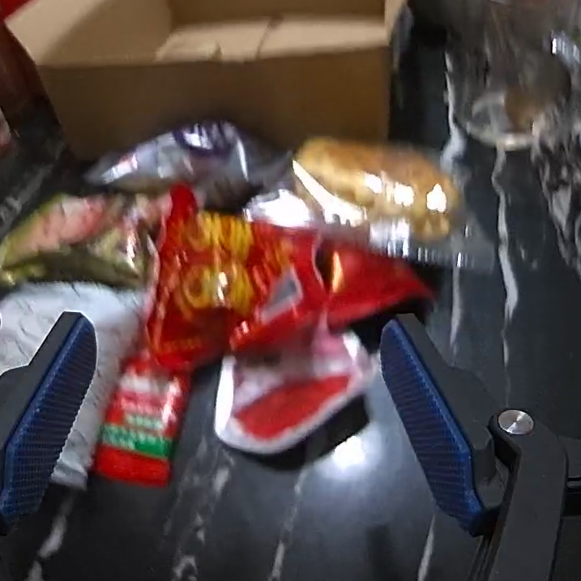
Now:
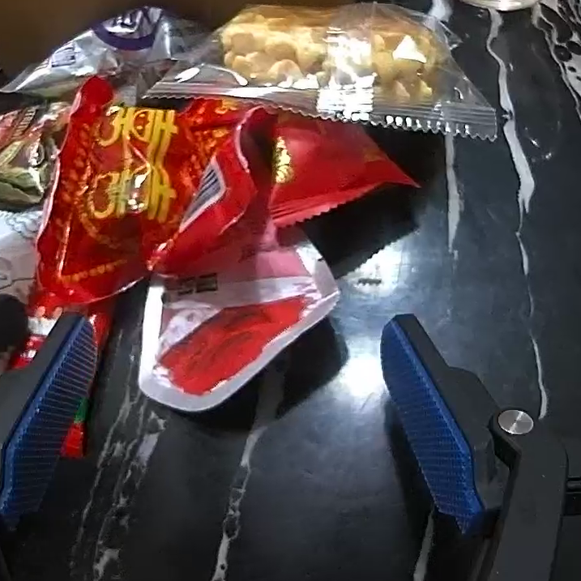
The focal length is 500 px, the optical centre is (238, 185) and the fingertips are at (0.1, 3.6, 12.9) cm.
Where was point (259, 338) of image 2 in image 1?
[313, 401]
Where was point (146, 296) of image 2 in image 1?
[221, 364]
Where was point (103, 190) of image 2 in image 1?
[197, 283]
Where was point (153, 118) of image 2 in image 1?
[235, 229]
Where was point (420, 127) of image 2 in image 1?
[440, 257]
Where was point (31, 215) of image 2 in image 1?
[136, 295]
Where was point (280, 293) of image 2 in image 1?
[330, 370]
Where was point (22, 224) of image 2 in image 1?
[134, 304]
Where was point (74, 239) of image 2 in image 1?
[167, 316]
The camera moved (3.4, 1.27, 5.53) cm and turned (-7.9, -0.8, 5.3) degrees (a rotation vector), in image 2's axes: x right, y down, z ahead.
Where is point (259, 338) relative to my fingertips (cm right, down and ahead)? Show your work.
Match in image 1: (313, 401)
Lens distortion: too large to triangulate
Estimated depth ≈ 13.8 cm
Right of the camera ≈ 0.6 cm
Down from the camera ≈ 4.4 cm
From the fingertips = (right, down, depth) − fingertips = (0.6, 4.4, 13.8) − (0.1, 3.6, 12.9) = (0.5, 0.8, 0.9) cm
Is that point where the fingertips would close? maybe
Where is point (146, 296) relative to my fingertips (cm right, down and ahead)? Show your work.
Match in image 1: (221, 364)
Lens distortion: small
With the camera's turn undone = (221, 364) rotated by (7.9, 0.8, -5.3) degrees = (241, 290)
Disparity in x = 241 − 146 = 95 px
Pixels from centre = 241 − 238 = 3 px
Depth = (focal length × move right − pixels from centre × move ahead) ÷ disparity = (500 × 3.4 − 3 × 5.53) ÷ 95 = (1700 − 16.59) ÷ 95 = 1683.41 ÷ 95 = 17.7 cm
Right of the camera ≈ -3.4 cm
Down from the camera ≈ 4.1 cm
From the fingertips = (right, down, depth) − fingertips = (-3.4, 4.1, 17.7) − (0.1, 3.6, 12.9) = (-3.5, 0.5, 4.8) cm
Is that point where the fingertips would close? no
